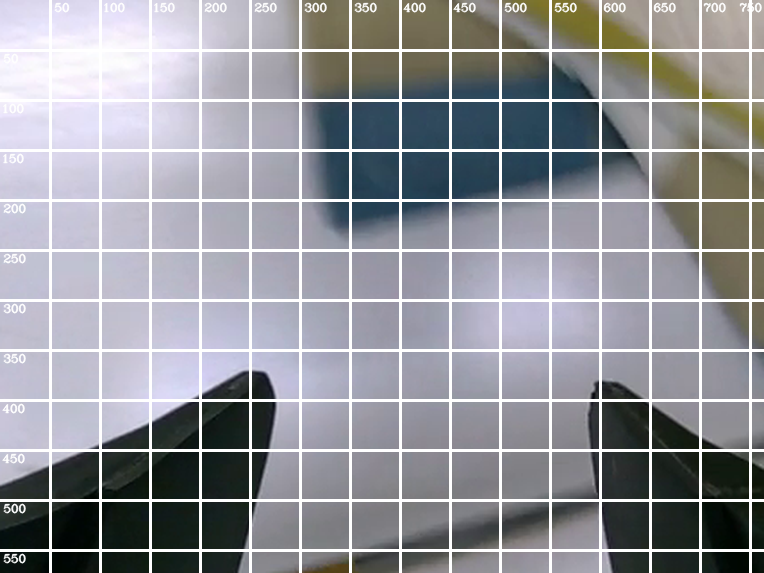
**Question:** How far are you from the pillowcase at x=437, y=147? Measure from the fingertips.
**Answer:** About 17.0 cm

